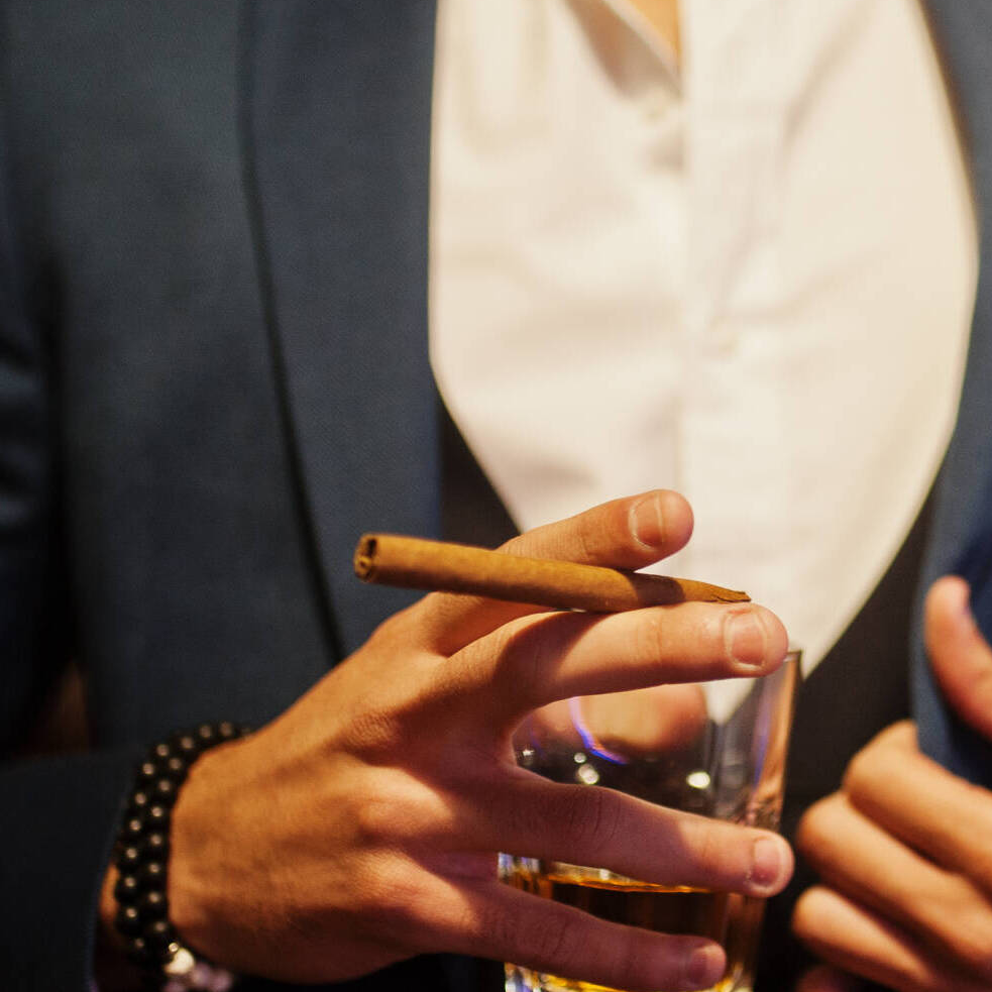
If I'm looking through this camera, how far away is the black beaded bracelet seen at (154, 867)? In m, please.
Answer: 0.487 metres.
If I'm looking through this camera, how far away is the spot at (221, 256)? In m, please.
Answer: 0.547 metres.
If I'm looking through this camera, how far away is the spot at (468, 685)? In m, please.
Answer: 0.374 metres.
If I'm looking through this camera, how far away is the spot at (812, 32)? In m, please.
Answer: 0.595 metres.
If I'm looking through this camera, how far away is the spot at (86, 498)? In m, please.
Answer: 0.557 metres.
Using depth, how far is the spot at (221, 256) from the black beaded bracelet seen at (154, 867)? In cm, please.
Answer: 20.1 centimetres.
